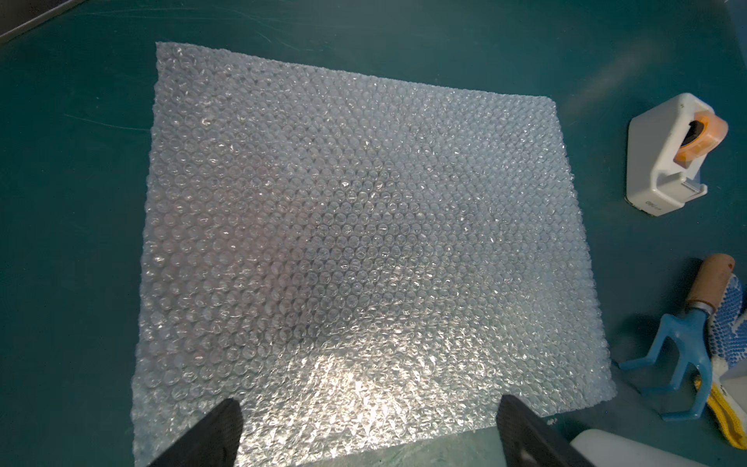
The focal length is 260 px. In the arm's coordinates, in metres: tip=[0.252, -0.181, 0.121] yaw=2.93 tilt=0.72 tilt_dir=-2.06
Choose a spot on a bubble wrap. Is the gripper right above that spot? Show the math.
Bubble wrap: pixel (343, 242)
Going straight down, the gripper lands at: (337, 344)
Error right in the image ≈ 0.003 m
Error up in the image ≈ 0.072 m
Image right, in the arm's axes = (cos(yaw), sin(yaw)) = (cos(2.93), sin(2.93)) = (-0.978, 0.210)
Image up, in the arm's axes = (-sin(yaw), cos(yaw)) = (-0.210, -0.978)
Move = error right × image right + error up × image up = 0.003 × (-0.978, 0.210) + 0.072 × (-0.210, -0.978) = (-0.018, -0.070) m
Target = tip + move = (0.252, -0.181) + (-0.018, -0.070) = (0.234, -0.251) m
Length of the move = √((-0.018)² + (-0.070)²) = 0.072 m
Lined up (within 0.02 m)? 0.072 ≥ 0.02, so no
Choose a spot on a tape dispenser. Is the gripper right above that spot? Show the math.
Tape dispenser: pixel (662, 162)
Going straight down, the gripper lands at: (337, 344)
Error right in the image ≈ 0.333 m
Error up in the image ≈ 0.163 m
Image right, in the arm's axes = (cos(yaw), sin(yaw)) = (cos(2.93), sin(2.93)) = (-0.978, 0.210)
Image up, in the arm's axes = (-sin(yaw), cos(yaw)) = (-0.210, -0.978)
Move = error right × image right + error up × image up = 0.333 × (-0.978, 0.210) + 0.163 × (-0.210, -0.978) = (-0.360, -0.089) m
Target = tip + move = (0.252, -0.181) + (-0.360, -0.089) = (-0.108, -0.270) m
Length of the move = √((-0.360)² + (-0.089)²) = 0.371 m
Lined up (within 0.02 m)? 0.371 ≥ 0.02, so no
